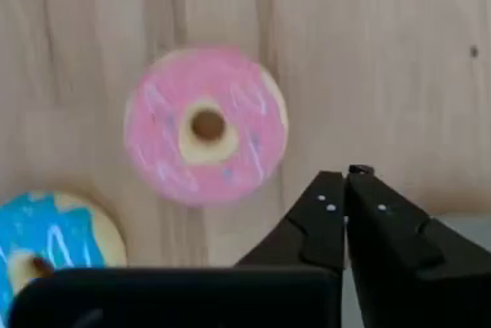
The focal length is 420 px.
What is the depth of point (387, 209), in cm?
7.9
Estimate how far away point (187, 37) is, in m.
0.22
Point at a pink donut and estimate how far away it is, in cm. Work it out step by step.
Pixel: (205, 84)
Edges: (125, 126), (287, 126)
Size in pixels = 287 - 125 = 162 px
Real size ≈ 7.7 cm
Distance from the camera = focal length * real size / size in pixels = 420 * 7.7 / 162 = 20.0 cm
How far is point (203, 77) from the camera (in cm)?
19.5
